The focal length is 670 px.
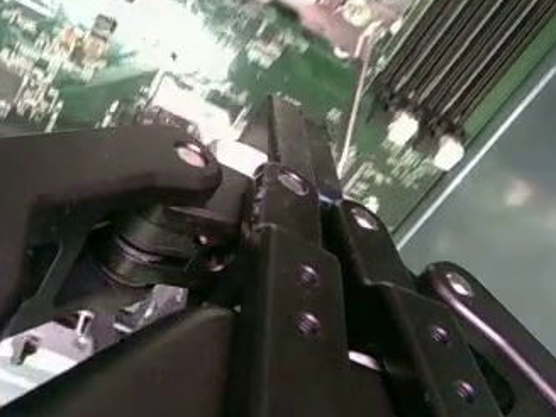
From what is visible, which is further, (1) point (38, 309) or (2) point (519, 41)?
(2) point (519, 41)

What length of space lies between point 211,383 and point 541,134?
0.607ft

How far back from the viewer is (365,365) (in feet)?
0.322

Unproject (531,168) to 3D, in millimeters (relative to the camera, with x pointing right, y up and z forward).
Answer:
(84, 13, 228)

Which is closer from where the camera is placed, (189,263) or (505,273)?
(189,263)

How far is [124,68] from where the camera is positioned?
239 mm

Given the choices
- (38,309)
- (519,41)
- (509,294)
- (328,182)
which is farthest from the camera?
(519,41)

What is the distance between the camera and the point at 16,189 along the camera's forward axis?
0.280 feet

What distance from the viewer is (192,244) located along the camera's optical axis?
11.5 cm

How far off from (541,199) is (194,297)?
0.140m

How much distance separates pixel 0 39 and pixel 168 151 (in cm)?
14.8

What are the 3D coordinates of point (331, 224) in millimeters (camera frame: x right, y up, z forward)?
(10, -3, 132)

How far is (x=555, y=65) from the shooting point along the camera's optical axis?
23.6 centimetres

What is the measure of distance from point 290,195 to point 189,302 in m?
0.028

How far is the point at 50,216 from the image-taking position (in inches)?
3.52

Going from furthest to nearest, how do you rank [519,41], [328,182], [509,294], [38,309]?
1. [519,41]
2. [509,294]
3. [328,182]
4. [38,309]

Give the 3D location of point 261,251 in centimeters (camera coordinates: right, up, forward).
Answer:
(-0.2, -0.6, 9.8)

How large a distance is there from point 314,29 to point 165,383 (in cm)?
17.8

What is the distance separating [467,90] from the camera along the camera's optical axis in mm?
246

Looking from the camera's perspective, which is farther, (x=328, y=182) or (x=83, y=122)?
(x=83, y=122)

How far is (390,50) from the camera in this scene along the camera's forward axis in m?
0.238

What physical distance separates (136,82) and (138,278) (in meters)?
0.145

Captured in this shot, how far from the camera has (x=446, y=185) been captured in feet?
0.869
